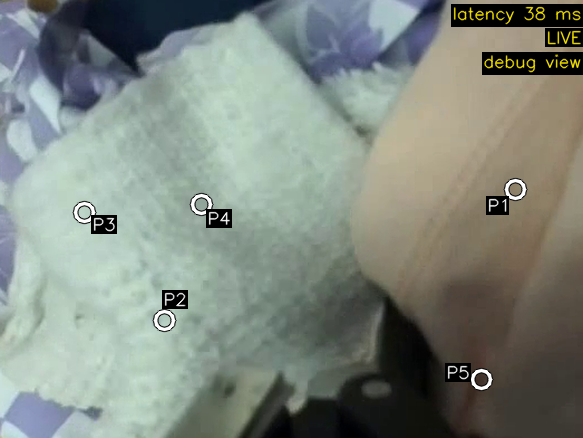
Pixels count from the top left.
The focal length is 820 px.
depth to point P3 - 16.2 centimeters
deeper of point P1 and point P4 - point P4
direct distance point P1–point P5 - 3.4 centimeters
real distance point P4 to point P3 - 2.2 centimeters
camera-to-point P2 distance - 15.8 centimeters
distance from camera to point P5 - 13.9 centimeters
